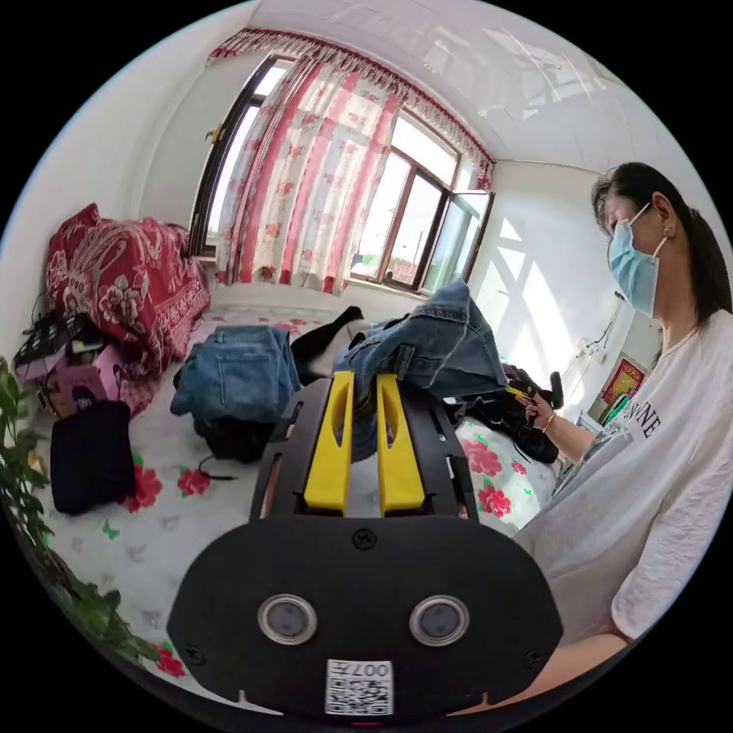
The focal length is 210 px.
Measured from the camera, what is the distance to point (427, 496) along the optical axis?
2.45 inches

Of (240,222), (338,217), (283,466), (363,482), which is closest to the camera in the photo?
(283,466)

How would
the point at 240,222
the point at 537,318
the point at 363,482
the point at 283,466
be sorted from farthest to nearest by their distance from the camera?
the point at 537,318 > the point at 240,222 > the point at 363,482 > the point at 283,466

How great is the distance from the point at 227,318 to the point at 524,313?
2.879m

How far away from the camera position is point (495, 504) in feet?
1.809

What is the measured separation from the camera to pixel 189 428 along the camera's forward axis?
48.4 cm

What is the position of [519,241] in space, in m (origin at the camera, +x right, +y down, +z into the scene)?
(1.813, -1.568, 1.907)

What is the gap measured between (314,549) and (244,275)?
5.669 ft

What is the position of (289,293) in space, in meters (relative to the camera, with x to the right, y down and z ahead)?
(-0.660, -0.658, 1.649)

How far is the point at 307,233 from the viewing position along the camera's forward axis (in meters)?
1.462

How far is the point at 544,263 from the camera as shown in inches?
68.03

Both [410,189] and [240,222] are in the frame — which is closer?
[240,222]

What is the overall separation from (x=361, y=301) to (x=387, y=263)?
2.074 ft

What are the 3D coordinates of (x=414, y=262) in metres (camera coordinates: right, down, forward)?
(0.601, -1.424, 2.530)

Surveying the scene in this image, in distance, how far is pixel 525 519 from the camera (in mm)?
498

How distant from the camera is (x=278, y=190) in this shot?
3.851ft

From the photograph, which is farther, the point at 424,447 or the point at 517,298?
the point at 517,298

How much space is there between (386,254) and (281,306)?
133.8 cm

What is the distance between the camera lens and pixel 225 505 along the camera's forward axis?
1.170 feet

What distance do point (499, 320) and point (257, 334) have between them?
2641 mm

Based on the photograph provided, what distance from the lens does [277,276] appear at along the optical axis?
1.472 metres

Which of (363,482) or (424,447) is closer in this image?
(424,447)

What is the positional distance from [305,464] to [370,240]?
8.096 ft
